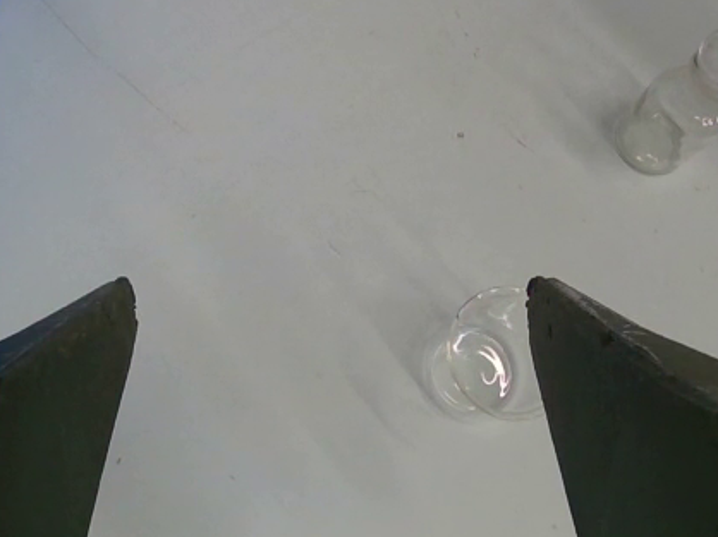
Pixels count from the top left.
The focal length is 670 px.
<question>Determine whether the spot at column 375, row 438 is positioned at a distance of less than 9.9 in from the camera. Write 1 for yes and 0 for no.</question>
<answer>0</answer>
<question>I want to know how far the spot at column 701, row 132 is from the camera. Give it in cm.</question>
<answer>About 35.6 cm.</answer>
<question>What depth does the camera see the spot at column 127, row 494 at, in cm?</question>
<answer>About 32.6 cm.</answer>
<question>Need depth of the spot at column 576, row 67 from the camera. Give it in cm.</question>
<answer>About 41.7 cm.</answer>
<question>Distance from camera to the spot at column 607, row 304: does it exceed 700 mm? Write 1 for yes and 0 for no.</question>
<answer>0</answer>
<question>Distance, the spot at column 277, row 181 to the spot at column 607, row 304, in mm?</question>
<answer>About 196 mm.</answer>
